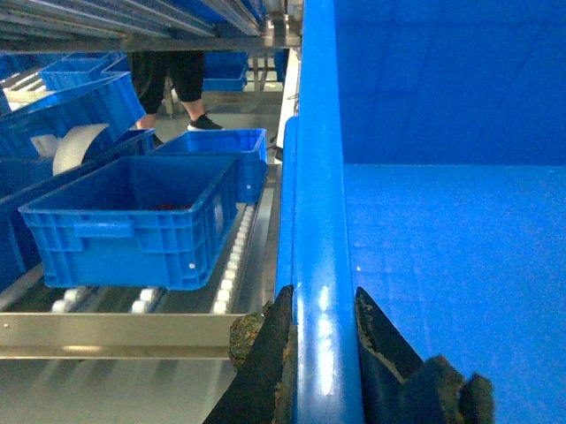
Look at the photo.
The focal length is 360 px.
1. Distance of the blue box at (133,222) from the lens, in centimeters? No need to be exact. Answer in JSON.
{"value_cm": 58}
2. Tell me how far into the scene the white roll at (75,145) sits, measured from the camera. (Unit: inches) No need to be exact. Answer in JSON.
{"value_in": 34}
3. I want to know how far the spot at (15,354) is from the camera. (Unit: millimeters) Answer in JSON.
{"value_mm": 604}
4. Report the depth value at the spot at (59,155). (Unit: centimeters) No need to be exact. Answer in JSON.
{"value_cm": 84}
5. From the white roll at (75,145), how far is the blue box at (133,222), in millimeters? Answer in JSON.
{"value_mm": 419}
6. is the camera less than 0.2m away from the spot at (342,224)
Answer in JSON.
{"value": true}
